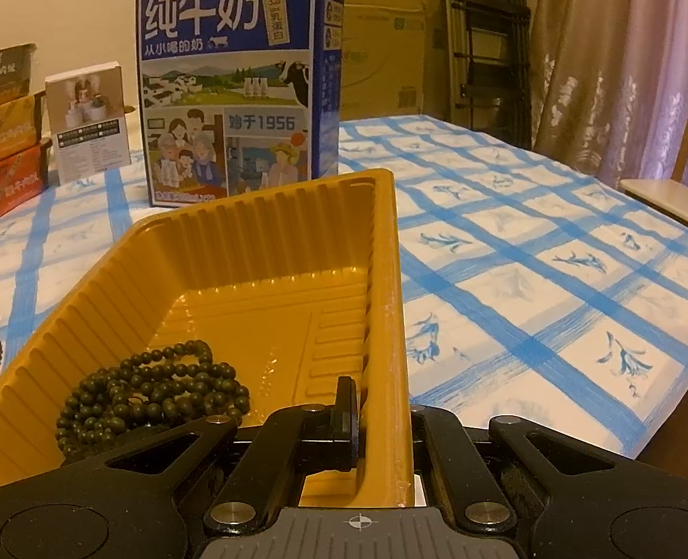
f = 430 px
Quick check: how far is the spot at pixel <615, 374> from the spot at pixel <563, 231>, in cm? about 25.3 centimeters
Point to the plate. not in view
For the spot at pixel <74, 192> and the yellow tray at <244, 254>, how much farther from the camera is the first, in cm? about 26.6 centimeters
Can the camera see the blue milk box right now? Yes or no? yes
